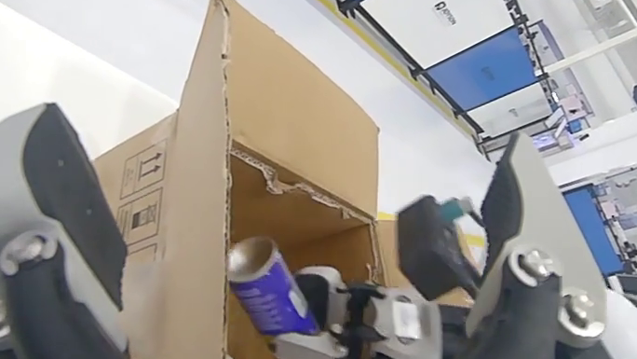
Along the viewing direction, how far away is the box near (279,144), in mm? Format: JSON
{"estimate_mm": 409}
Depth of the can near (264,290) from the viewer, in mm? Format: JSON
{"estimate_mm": 318}
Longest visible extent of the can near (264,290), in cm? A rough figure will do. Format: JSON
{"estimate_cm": 8}
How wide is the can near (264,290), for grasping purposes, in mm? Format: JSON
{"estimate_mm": 43}
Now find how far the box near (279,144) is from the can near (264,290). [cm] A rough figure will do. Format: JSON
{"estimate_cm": 14}
